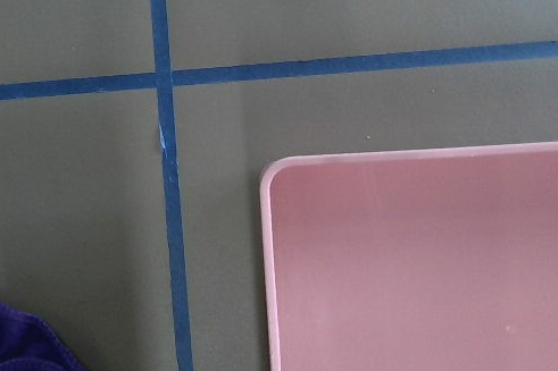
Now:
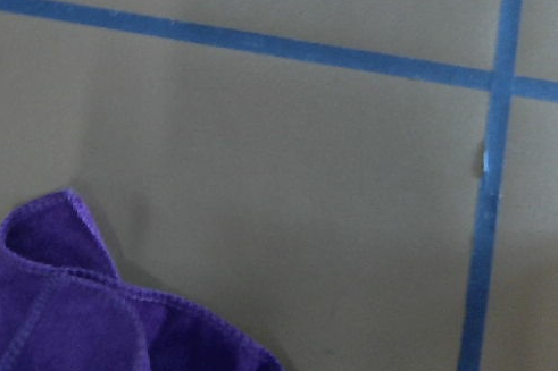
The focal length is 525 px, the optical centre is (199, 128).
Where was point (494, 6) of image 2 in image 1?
[145, 21]
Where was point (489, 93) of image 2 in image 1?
[156, 89]
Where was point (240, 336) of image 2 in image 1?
[8, 309]
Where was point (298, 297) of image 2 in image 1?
[53, 271]
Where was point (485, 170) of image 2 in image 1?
[163, 147]
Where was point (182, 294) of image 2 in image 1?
out of view
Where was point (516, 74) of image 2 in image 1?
[172, 69]
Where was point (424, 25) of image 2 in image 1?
[97, 50]
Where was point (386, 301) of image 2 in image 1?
[114, 257]
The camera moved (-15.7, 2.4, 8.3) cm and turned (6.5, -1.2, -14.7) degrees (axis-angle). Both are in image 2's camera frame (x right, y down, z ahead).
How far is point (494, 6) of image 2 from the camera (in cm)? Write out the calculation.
In image 1: (145, 21)
Lens distortion: small
Corrected for the turn = (145, 21) rotated by (-6.5, 1.2, 14.7) degrees = (178, 73)
Disparity in x = 178 - 494 = -316 px
Pixels from centre = 178 - 199 = -21 px
Depth = (focal length × move right - pixels from centre × move ahead) / disparity = (525 × (-15.7) - (-21) × 8.3) / (-316) = (-8242.5 - (-174.3)) / (-316) = -8068.2 / (-316) = 25.5 cm
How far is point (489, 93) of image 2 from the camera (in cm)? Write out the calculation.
In image 1: (156, 89)
Lens distortion: small
Corrected for the turn = (156, 89) rotated by (-6.5, 1.2, 14.7) degrees = (171, 140)
Disparity in x = 171 - 489 = -318 px
Pixels from centre = 171 - 199 = -28 px
Depth = (focal length × move right - pixels from centre × move ahead) / disparity = (525 × (-15.7) - (-28) × 8.3) / (-318) = (-8242.5 - (-232.4)) / (-318) = -8010.1 / (-318) = 25.2 cm
